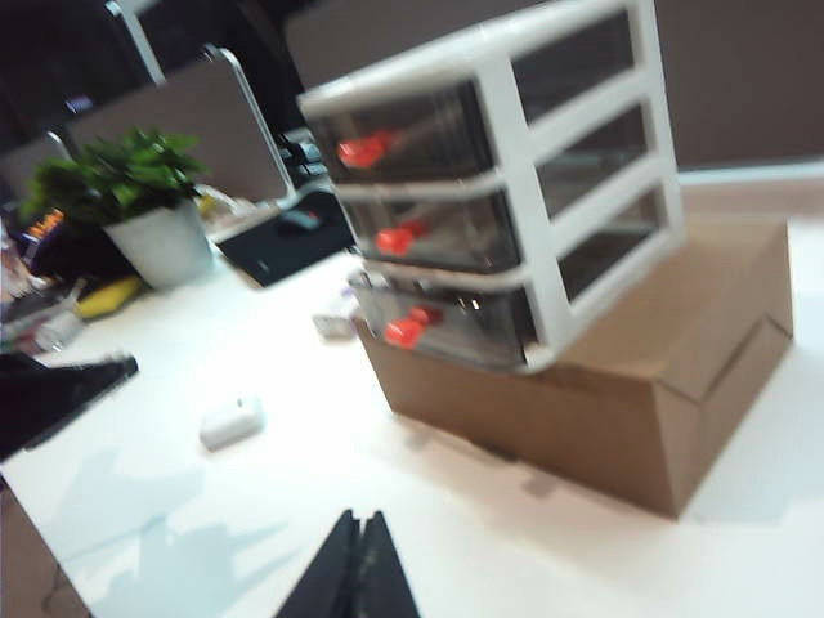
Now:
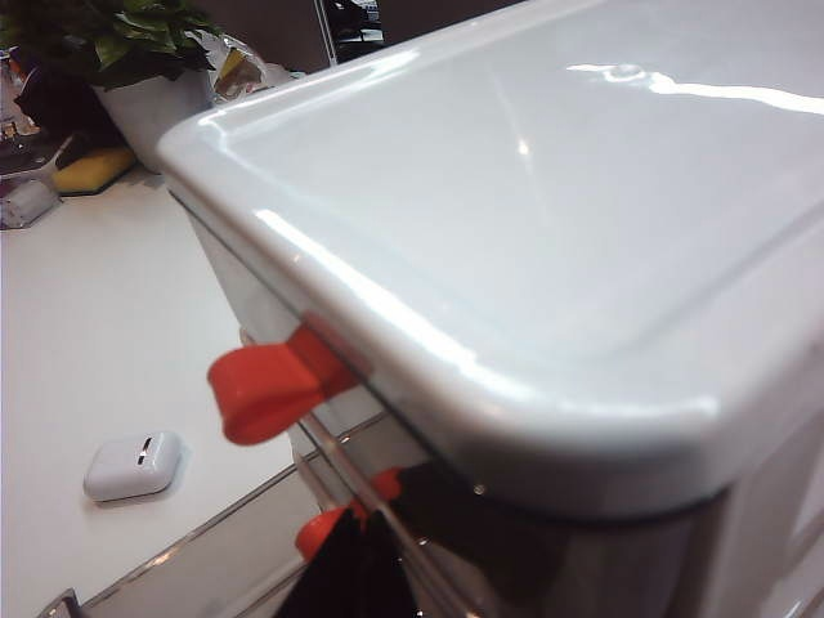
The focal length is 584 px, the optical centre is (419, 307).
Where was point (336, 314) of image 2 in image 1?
[404, 80]
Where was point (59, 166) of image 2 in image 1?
[78, 300]
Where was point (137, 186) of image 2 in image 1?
[149, 300]
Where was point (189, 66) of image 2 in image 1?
[186, 195]
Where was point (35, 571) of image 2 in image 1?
[177, 493]
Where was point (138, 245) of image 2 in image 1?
[170, 329]
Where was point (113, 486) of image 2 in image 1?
[222, 430]
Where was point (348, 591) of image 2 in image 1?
on the gripper
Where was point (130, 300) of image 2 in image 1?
[180, 357]
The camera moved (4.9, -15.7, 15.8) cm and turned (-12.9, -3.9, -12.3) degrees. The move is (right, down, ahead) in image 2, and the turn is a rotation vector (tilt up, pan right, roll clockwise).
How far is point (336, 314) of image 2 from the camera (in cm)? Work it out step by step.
In image 1: (404, 80)
Lens distortion: small
With the camera's turn undone = (404, 80) rotated by (12.9, 3.9, 12.3) degrees = (515, -82)
Shift in y = -82 - 314 = -396 px
Pixels from centre = -82 - 307 = -389 px
Depth = (focal length · move down - pixels from centre · move ahead) / shift = (584 · (-15.7) - (-389) · 15.8) / (-396) = (-9168.8 - (-6146.2)) / (-396) = -3022.6 / (-396) = 7.6 cm
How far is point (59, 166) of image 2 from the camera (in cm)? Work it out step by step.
In image 1: (78, 300)
Lens distortion: small
With the camera's turn undone = (78, 300) rotated by (12.9, 3.9, 12.3) degrees = (140, 100)
Shift in x = 140 - 59 = 81 px
Pixels from centre = 140 - 419 = -279 px
Depth = (focal length · move right - pixels from centre · move ahead) / shift = (584 · 4.9 - (-279) · 15.8) / 81 = (2861.6 - (-4408.2)) / 81 = 7269.8 / 81 = 89.8 cm
